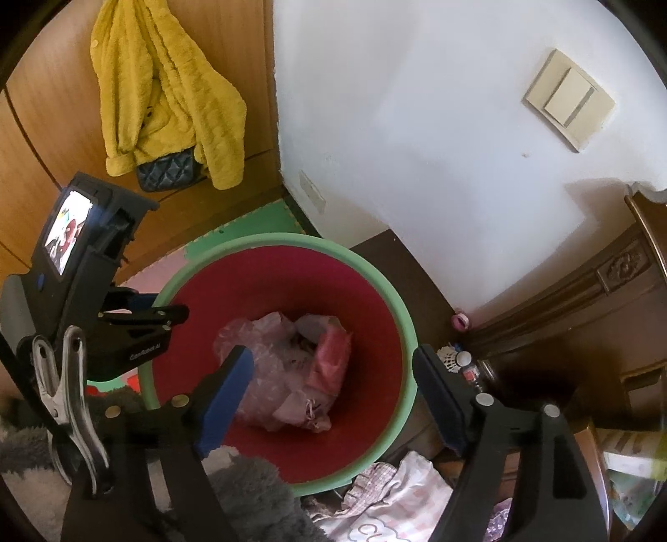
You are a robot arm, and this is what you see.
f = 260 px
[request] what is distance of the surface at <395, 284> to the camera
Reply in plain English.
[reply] The distance between the camera and the surface at <395, 284> comes out to 52.5 cm.
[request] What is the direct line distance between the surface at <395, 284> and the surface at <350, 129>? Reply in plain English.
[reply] The segment joining the surface at <395, 284> and the surface at <350, 129> has a length of 36.3 cm.
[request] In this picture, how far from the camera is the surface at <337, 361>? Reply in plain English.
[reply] From the lens, the surface at <337, 361> is about 30.2 cm away.
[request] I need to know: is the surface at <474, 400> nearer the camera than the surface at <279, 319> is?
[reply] yes
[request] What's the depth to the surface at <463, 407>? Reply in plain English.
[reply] The camera sees the surface at <463, 407> at a depth of 7.0 cm.
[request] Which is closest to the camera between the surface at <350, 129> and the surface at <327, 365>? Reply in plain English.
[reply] Between the surface at <350, 129> and the surface at <327, 365>, the one closer to the camera is the surface at <327, 365>.
